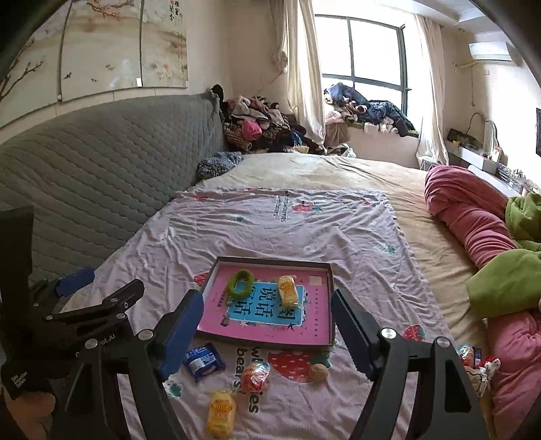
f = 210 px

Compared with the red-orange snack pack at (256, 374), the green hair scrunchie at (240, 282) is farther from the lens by 23.5 centimeters.
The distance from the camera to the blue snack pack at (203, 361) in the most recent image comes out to 33.2 centimeters.
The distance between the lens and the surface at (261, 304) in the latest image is 46.2 centimeters.
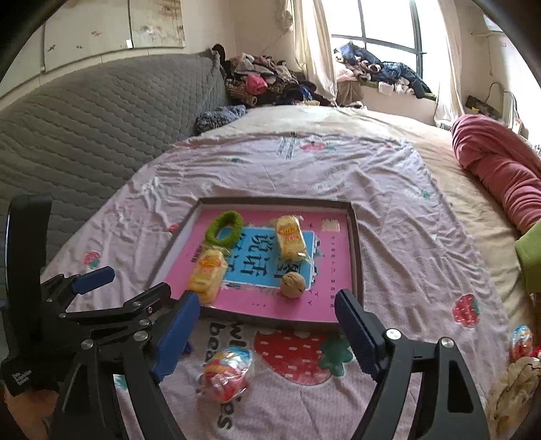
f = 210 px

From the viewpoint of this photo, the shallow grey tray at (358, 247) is 28.4 centimeters away.
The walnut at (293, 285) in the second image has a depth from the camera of 25.4 centimeters.
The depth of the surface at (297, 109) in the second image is 120.1 centimeters.
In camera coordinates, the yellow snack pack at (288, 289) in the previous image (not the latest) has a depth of 46.1 centimeters.
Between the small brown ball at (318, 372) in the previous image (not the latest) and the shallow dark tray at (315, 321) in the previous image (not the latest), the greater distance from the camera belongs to the shallow dark tray.
